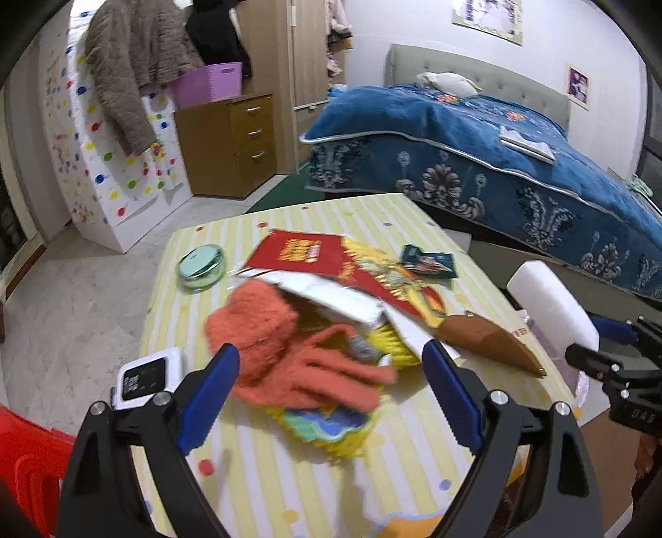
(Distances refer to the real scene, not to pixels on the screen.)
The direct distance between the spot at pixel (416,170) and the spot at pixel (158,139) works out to 1.386 m.
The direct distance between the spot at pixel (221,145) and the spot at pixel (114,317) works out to 1.003 m.
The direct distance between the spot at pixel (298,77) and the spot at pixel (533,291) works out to 1.667 m.
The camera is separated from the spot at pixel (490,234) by 0.579 m.
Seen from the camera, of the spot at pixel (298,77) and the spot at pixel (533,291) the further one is the spot at pixel (298,77).
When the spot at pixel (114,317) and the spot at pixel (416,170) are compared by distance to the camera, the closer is the spot at pixel (416,170).
